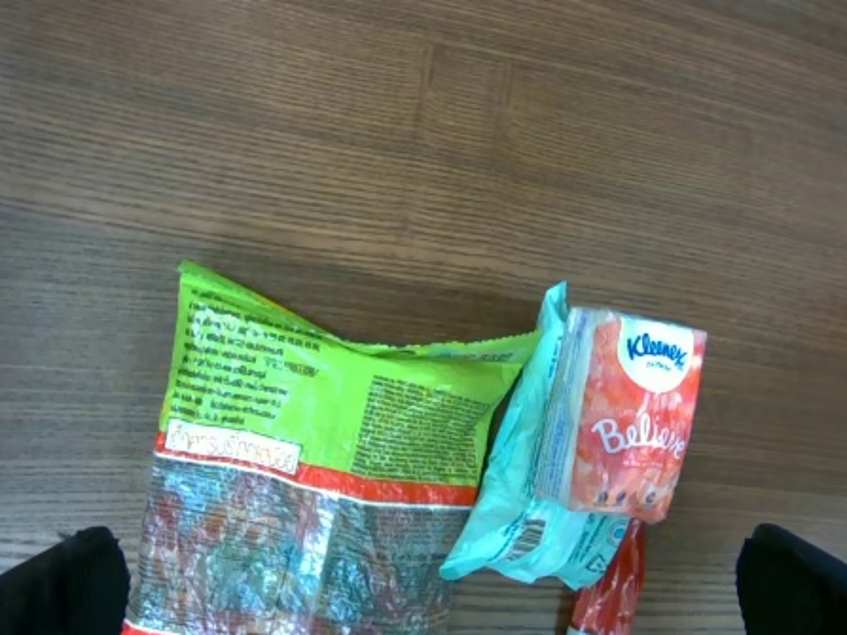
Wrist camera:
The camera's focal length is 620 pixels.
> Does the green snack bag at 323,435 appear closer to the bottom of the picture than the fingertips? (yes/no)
no
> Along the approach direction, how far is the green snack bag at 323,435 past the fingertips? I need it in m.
0.121 metres
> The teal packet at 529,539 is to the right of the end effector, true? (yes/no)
yes
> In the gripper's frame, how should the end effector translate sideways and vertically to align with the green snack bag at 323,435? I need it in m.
left 0.042 metres, then down 0.060 metres
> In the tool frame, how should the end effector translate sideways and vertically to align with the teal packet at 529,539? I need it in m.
right 0.038 metres, then down 0.107 metres
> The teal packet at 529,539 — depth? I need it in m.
0.247 metres
